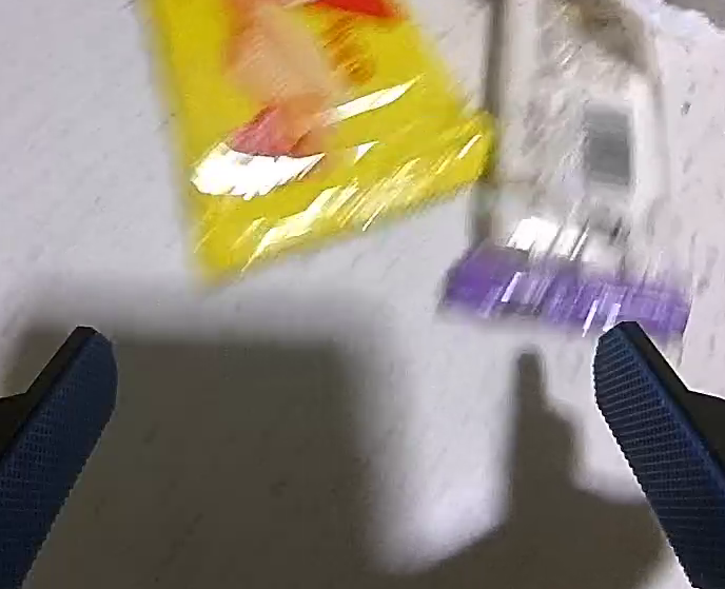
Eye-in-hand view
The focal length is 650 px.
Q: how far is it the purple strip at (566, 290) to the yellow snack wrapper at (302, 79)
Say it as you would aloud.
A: eight centimetres
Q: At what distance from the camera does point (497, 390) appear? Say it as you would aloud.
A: fourteen centimetres
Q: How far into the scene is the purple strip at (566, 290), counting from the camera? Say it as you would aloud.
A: fourteen centimetres
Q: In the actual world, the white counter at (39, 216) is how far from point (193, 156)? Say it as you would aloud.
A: five centimetres
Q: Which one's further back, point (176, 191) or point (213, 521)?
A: point (176, 191)
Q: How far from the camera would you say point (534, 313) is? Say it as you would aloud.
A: fifteen centimetres
